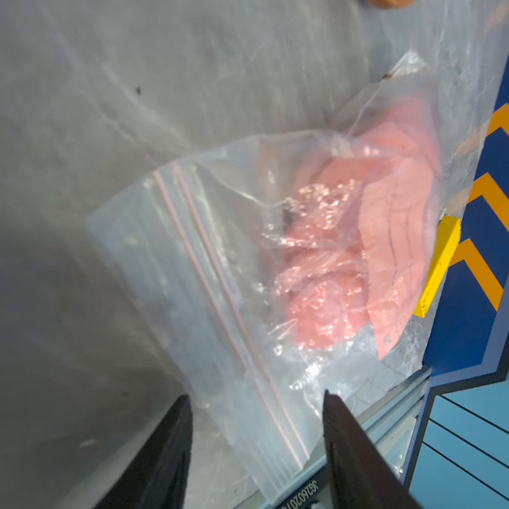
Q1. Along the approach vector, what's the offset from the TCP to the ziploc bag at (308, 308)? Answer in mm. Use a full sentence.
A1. The fingertips would come level with the ziploc bag at (308, 308) after a forward move of 28 mm.

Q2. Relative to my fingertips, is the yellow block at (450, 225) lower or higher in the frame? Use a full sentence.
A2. In the frame, the yellow block at (450, 225) appears higher than the fingertips.

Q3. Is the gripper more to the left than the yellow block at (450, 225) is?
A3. yes

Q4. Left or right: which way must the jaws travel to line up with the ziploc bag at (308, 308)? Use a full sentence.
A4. For alignment with the ziploc bag at (308, 308), the direction of travel is right.

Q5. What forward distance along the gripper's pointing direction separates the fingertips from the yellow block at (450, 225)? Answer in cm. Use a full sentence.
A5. Along where the gripper points, the separation between its tips and the yellow block at (450, 225) is 18.3 cm.

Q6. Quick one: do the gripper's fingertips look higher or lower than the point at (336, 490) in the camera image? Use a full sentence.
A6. The gripper's fingertips are higher in the camera image.

